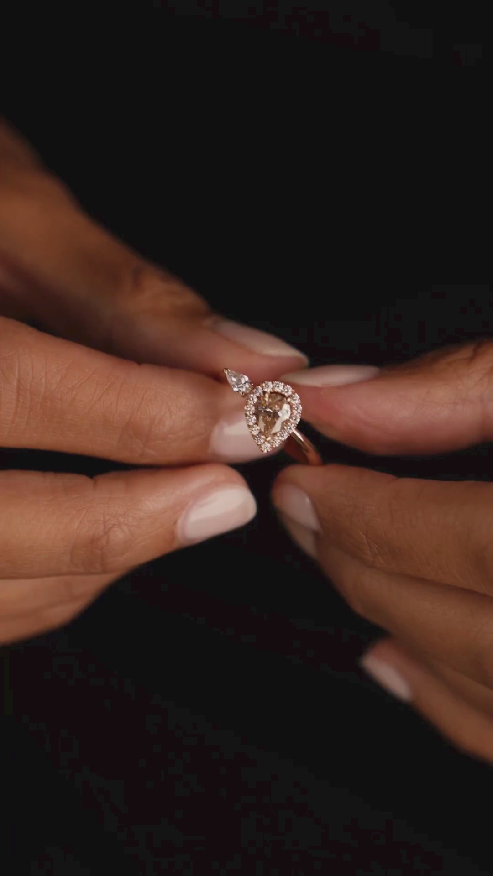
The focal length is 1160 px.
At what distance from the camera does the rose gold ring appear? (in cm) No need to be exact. It's about 15cm away.
